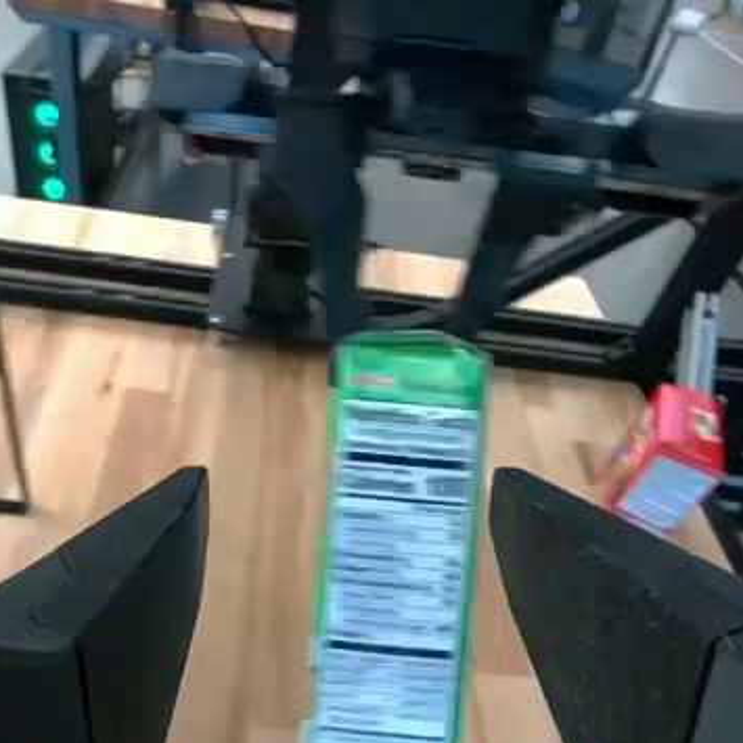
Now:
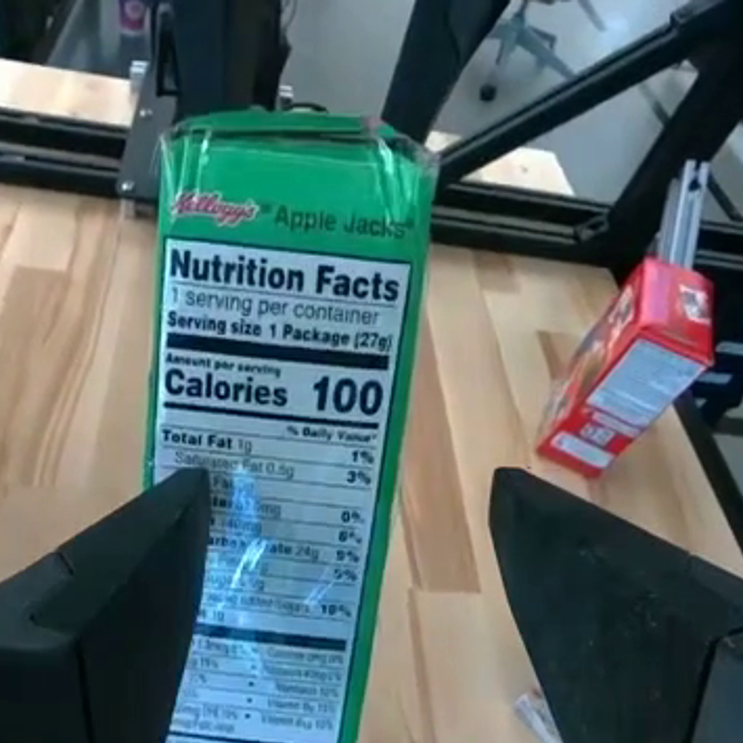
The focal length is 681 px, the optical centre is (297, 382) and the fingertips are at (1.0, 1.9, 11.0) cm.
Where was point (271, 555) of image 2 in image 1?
[400, 591]
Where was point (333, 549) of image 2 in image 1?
[440, 585]
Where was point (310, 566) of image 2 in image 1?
[426, 598]
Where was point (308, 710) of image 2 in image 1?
[431, 707]
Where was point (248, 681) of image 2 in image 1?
[391, 691]
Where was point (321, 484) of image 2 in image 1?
[432, 542]
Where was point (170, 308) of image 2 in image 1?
[347, 437]
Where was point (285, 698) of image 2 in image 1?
[415, 697]
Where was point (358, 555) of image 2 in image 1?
[456, 589]
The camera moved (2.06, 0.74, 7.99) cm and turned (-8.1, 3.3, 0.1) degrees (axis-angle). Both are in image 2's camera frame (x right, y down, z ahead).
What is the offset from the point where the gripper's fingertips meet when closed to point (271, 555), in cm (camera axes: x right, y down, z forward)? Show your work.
Match in image 1: (400, 591)
Lens distortion: small
Corrected for the turn = (400, 591) rotated by (8.1, -3.3, -0.1) degrees = (358, 488)
Disparity in x = 358 - 271 = 87 px
Pixels from centre = 358 - 297 = 61 px
Depth = (focal length · move right - pixels from centre · move ahead) / disparity = (681 · 2.06 - 61 · 7.99) / 87 = (1402.86 - 487.39) / 87 = 915.47 / 87 = 10.5 cm
Right of the camera = (x - centre x) · depth / focal length = (271 - 297) · 10.5 / 681 = -0.4 cm
Down from the camera = (y - centre y) · depth / focal length = (555 - 382) · 10.5 / 681 = 2.7 cm
From the fingertips = (right, down, depth) - fingertips = (-0.4, 2.7, 10.5) - (1.0, 1.9, 11.0) = (-1.4, 0.8, -0.5) cm
Between the fingers? yes
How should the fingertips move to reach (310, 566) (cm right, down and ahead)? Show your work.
Match in image 1: (426, 598)
Lens distortion: small
Corrected for the turn = (426, 598) rotated by (8.1, -3.3, -0.1) degrees = (382, 494)
Disparity in x = 382 - 310 = 72 px
Pixels from centre = 382 - 297 = 85 px
Depth = (focal length · move right - pixels from centre · move ahead) / disparity = (681 · 2.06 - 85 · 7.99) / 72 = (1402.86 - 679.15) / 72 = 723.71 / 72 = 10.1 cm
Right of the camera = (x - centre x) · depth / focal length = (310 - 297) · 10.1 / 681 = 0.2 cm
Down from the camera = (y - centre y) · depth / focal length = (566 - 382) · 10.1 / 681 = 2.7 cm
From the fingertips = (right, down, depth) - fingertips = (0.2, 2.7, 10.1) - (1.0, 1.9, 11.0) = (-0.8, 0.8, -0.9) cm
Between the fingers? yes
